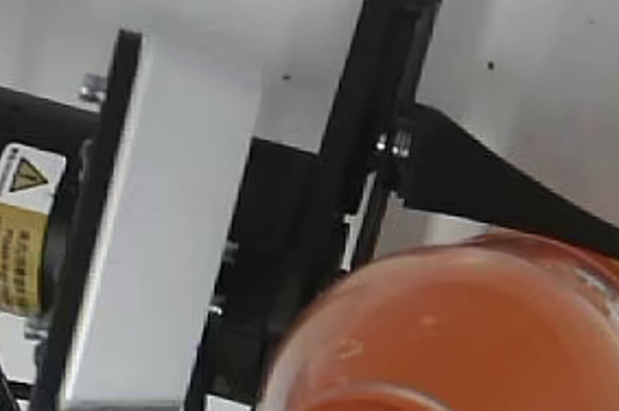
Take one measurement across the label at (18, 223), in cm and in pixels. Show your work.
Real size: about 5.1 cm
Edges: (3, 309), (32, 148)
Size in the image = sqrt((32 - 3)^2 + (309 - 148)^2) = 164 px
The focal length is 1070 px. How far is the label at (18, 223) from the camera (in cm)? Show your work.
Distance = focal length * real size / size in the image = 1070 * 5.1 / 164 = 33.3 cm
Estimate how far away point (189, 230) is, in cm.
22.8
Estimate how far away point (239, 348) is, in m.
0.30
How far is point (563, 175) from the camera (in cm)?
37.7
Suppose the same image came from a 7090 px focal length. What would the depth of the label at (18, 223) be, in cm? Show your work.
Distance = focal length * real size / size in the image = 7090 * 5.1 / 164 = 220.5 cm
